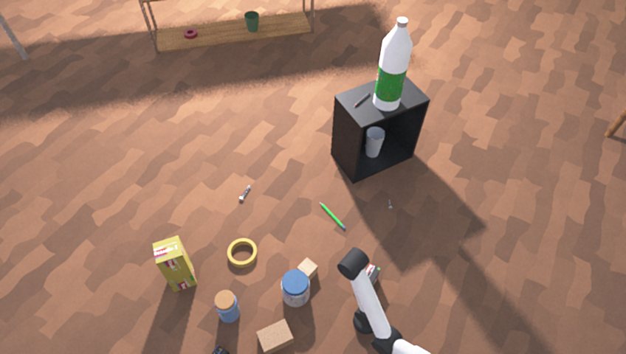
the cup seen at (374, 144) distance from viewpoint (feet) = 5.3
the cube seen at (308, 268) depth (feet) = 4.5
the jar seen at (295, 287) range from camera (feet) = 4.1
